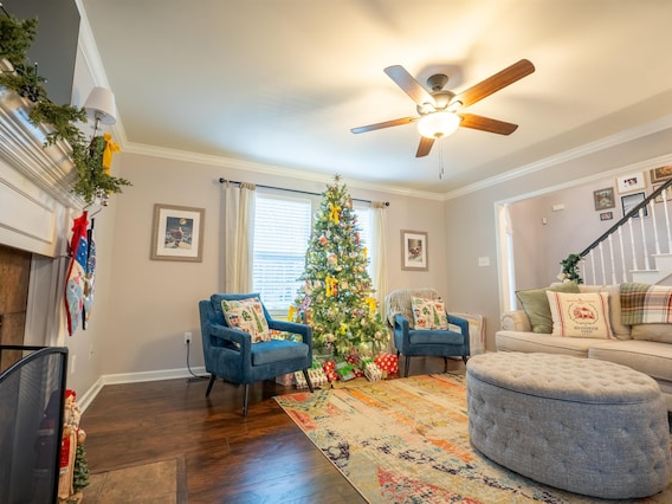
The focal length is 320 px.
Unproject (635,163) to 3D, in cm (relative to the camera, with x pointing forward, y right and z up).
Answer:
(311, 286, 84)

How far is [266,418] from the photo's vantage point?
2379mm

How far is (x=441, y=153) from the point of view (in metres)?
3.73

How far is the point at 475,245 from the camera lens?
4738 millimetres

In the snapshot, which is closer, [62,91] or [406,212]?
[62,91]

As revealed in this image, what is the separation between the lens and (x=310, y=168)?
13.7 ft

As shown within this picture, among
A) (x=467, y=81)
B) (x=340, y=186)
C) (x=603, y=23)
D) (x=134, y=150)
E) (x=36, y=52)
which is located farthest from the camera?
(x=340, y=186)

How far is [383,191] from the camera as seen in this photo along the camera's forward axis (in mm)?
4916

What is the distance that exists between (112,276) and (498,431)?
141 inches

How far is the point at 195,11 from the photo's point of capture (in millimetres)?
1822

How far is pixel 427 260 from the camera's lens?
5.10 metres

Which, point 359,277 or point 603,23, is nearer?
point 603,23

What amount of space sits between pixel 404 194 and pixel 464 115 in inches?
106

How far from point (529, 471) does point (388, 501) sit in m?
0.72

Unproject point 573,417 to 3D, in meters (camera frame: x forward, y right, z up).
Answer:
(1.51, 1.10, -0.76)

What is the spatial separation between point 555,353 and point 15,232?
3.65 meters

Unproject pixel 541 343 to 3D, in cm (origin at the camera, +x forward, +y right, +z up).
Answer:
(292, 184, -82)

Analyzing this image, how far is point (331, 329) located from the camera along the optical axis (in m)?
3.46

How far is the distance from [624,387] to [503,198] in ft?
10.8

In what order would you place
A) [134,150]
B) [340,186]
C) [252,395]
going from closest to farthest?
[252,395]
[134,150]
[340,186]

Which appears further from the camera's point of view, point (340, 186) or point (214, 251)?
point (340, 186)

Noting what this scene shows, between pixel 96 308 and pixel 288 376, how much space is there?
185 cm

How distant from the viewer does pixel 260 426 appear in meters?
2.24
